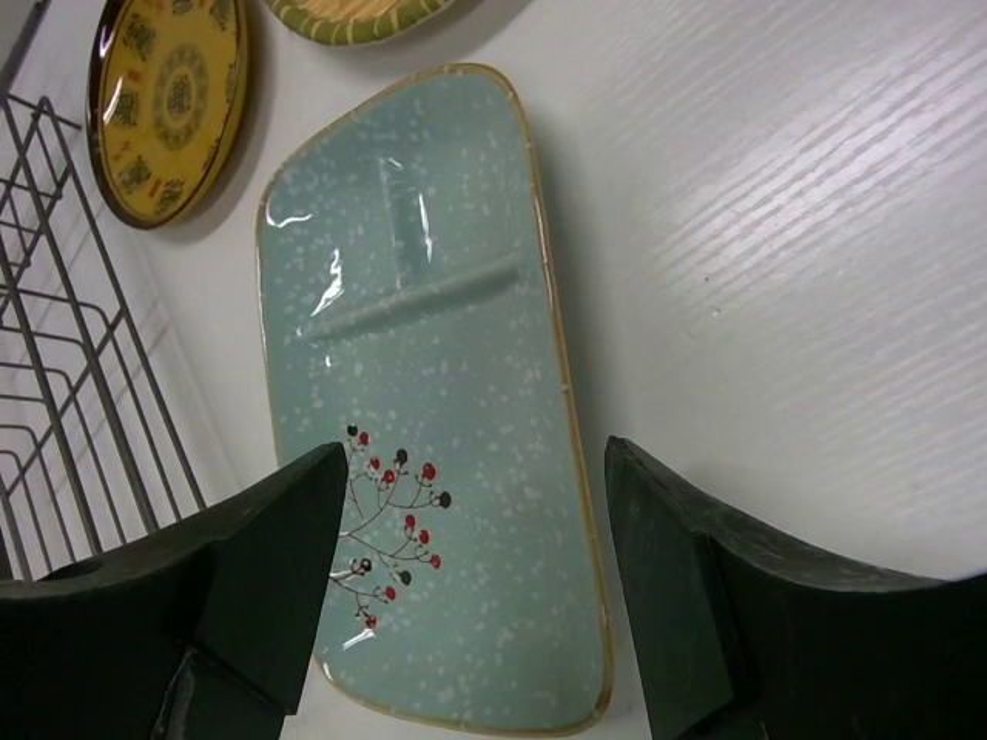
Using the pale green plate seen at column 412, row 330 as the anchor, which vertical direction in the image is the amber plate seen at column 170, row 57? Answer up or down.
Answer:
Up.
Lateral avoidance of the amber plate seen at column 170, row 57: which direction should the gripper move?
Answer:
Right.
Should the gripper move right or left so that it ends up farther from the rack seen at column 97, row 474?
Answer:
Right.
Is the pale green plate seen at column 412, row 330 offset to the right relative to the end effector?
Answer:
No.
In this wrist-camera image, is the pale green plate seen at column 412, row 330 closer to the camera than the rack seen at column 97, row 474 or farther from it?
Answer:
Closer.
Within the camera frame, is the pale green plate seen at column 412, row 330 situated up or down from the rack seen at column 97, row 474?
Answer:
Up.
